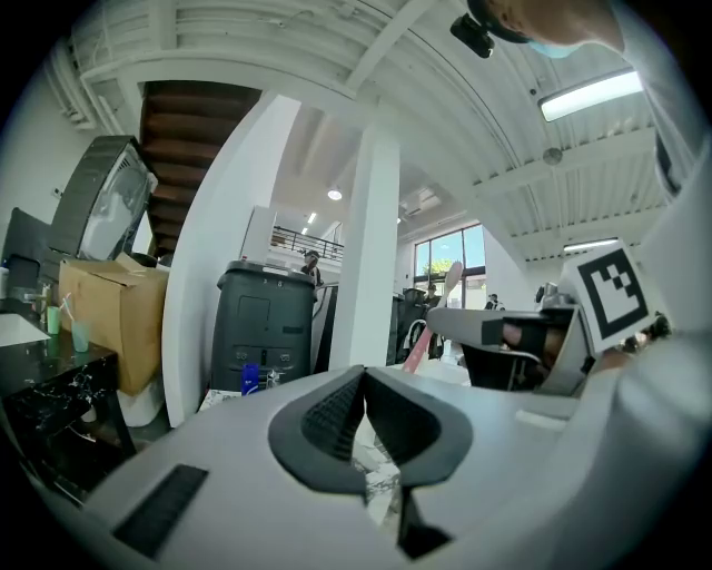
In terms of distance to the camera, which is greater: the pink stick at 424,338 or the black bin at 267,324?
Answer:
the black bin
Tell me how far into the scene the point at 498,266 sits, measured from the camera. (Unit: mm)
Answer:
4399 mm, roughly.
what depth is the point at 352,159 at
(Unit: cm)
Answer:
The point at 352,159 sits about 367.8 cm away.
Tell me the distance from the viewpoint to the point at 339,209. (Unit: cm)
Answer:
Close to 560.9 cm.
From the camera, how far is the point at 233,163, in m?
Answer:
Roughly 0.703 m from the viewpoint.
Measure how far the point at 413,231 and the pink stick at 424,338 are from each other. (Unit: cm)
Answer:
Somewhere around 698.7 cm.
